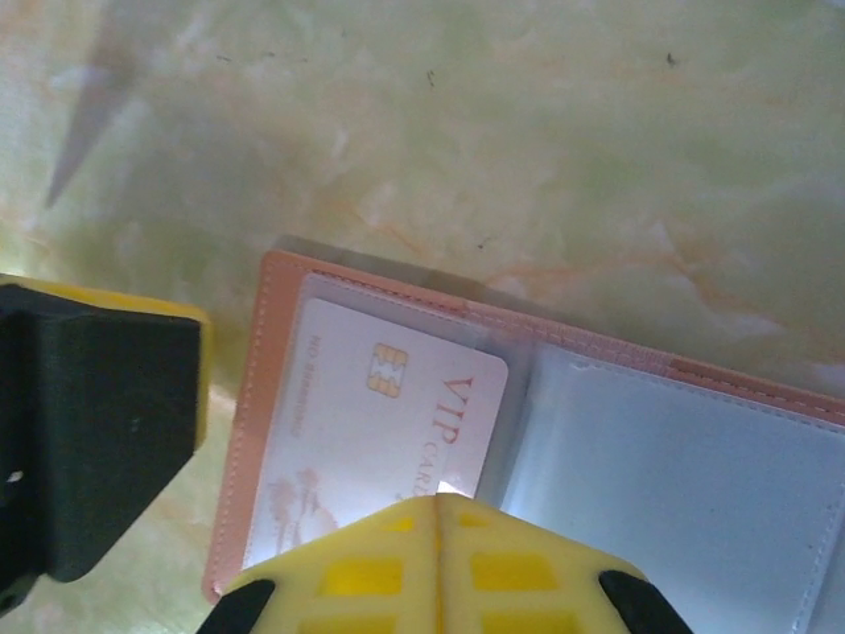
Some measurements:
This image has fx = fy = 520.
Q: Am I to the right of the card at pixel (383, 423), meaning I should slide left? Yes or no?
A: Yes
Q: How far is it, along the gripper's heading, from the fingertips to the card at pixel (383, 423), in centimetres? A rough figure will do.
A: 4 centimeters
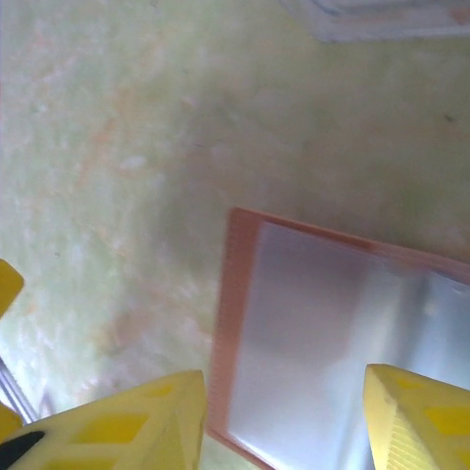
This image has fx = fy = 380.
Q: How far is it, along the gripper's heading, from the fingertips to the holder at pixel (294, 332), in centimetres? A rough figure will do.
A: 4 centimeters
